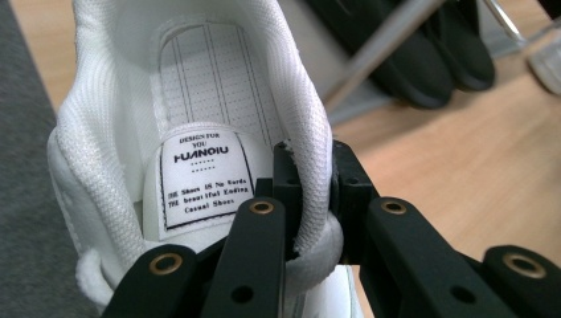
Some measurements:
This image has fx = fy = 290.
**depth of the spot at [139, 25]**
That's 13.7 cm.

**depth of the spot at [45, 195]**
That's 73.1 cm.

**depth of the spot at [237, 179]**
That's 11.6 cm.

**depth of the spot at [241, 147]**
That's 13.1 cm.

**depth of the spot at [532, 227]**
That's 33.3 cm.

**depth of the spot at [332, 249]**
That's 8.0 cm.

